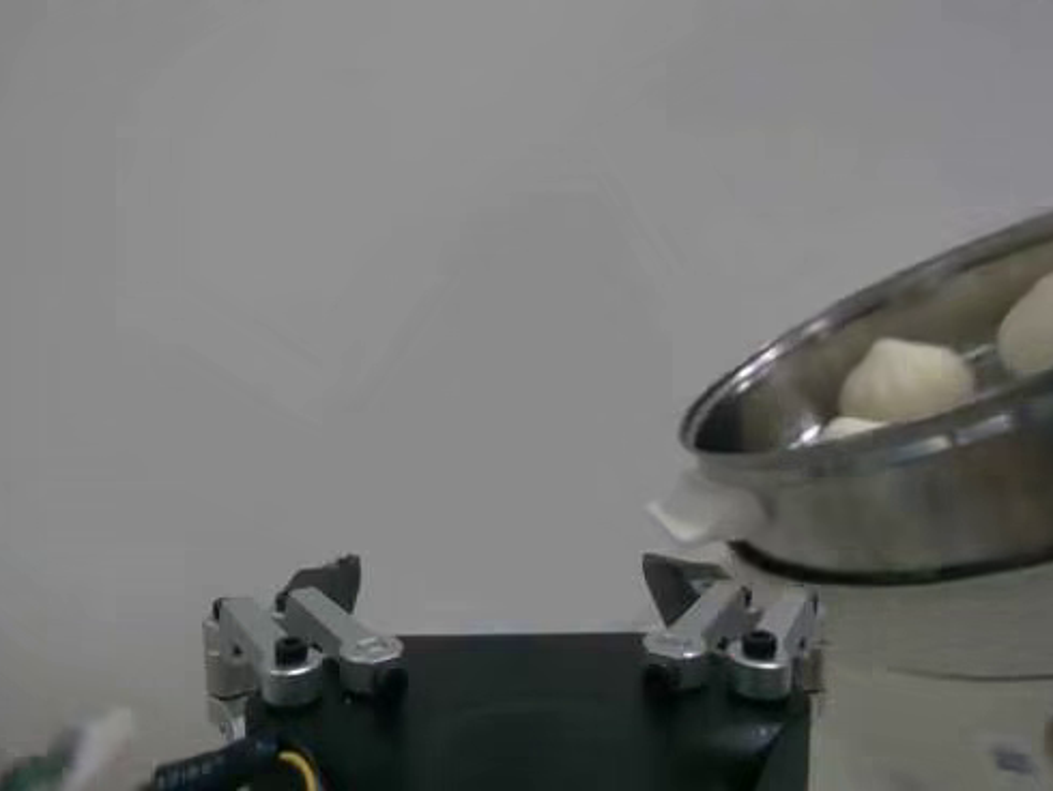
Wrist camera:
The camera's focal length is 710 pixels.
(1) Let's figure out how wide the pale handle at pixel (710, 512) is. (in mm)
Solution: ~40 millimeters
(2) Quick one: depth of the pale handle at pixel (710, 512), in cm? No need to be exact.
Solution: ~38 centimeters
